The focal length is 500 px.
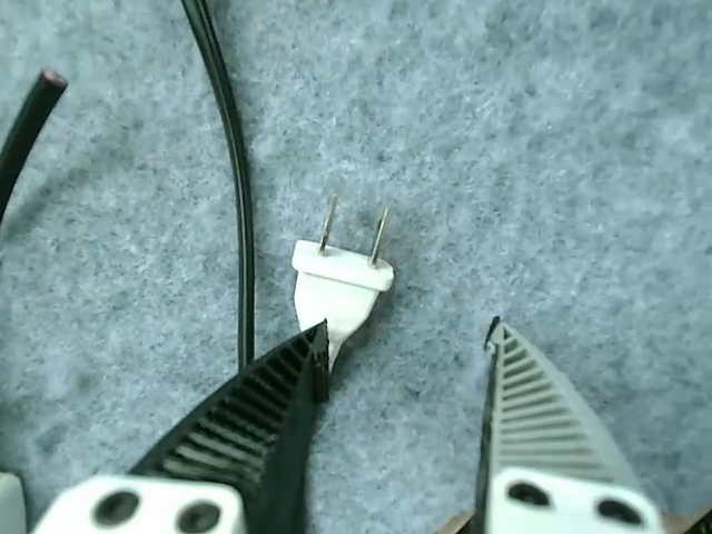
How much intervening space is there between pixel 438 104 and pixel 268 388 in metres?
0.07

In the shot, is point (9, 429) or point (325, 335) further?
point (9, 429)

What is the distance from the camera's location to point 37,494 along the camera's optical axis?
0.517 ft

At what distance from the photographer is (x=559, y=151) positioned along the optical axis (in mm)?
116

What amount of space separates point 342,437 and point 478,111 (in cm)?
9.3

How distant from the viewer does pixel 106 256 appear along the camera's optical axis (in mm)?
133

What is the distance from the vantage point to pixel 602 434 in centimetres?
8.7

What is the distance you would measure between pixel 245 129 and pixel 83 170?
43 millimetres

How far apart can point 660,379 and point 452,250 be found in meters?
0.06

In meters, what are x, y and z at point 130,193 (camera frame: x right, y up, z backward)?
(-0.057, 0.019, -0.128)

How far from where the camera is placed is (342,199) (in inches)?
4.86

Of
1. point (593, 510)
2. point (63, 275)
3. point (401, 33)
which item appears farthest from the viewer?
point (63, 275)

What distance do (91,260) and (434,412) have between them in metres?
0.10

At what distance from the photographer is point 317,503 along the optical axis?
0.15 meters

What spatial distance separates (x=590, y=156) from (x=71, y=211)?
12.8 cm

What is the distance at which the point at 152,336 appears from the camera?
0.14 meters

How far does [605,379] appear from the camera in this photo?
0.13m

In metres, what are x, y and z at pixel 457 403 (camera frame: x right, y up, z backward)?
(0.028, -0.037, -0.136)

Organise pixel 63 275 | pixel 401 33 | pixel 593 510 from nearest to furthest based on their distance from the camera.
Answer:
pixel 593 510
pixel 401 33
pixel 63 275

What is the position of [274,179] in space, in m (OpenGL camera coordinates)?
(-0.020, 0.022, -0.124)

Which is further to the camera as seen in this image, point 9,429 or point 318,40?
point 9,429

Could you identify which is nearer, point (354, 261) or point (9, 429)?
point (354, 261)

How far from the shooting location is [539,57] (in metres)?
0.11
